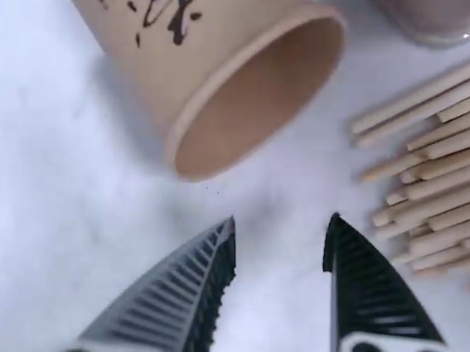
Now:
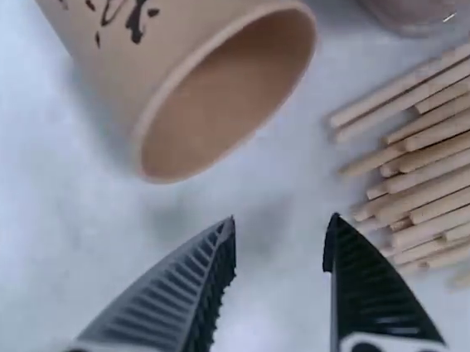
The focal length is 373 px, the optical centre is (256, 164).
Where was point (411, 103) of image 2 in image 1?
[434, 112]
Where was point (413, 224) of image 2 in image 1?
[432, 231]
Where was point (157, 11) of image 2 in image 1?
[200, 15]
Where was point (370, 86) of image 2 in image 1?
[393, 93]
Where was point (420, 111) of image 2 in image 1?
[442, 120]
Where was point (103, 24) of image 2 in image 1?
[144, 25]
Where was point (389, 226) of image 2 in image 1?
[408, 232]
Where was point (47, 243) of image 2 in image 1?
[68, 236]
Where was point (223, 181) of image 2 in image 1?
[244, 182]
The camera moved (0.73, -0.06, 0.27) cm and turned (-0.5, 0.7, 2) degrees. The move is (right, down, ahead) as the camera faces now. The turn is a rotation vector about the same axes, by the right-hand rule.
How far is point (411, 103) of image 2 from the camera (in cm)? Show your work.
Match in image 1: (434, 112)
Lens distortion: small
Without the rotation = (434, 112) rotated by (0.5, -0.7, -2) degrees = (427, 103)
Parallax in x = 427 - 411 = 16 px
Pixels from centre = 427 - 256 = 171 px
Depth = (focal length × move right - pixels from centre × move ahead) / parallax = (373 × 0.73 - 171 × 0.27) / 16 = (272.29 - 46.17) / 16 = 226.12 / 16 = 14.1 cm
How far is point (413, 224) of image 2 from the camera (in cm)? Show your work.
Match in image 1: (432, 231)
Lens distortion: small
Without the rotation = (432, 231) rotated by (0.5, -0.7, -2) degrees = (428, 221)
Parallax in x = 428 - 413 = 15 px
Pixels from centre = 428 - 256 = 172 px
Depth = (focal length × move right - pixels from centre × move ahead) / parallax = (373 × 0.73 - 172 × 0.27) / 15 = (272.29 - 46.44) / 15 = 225.85 / 15 = 15.1 cm
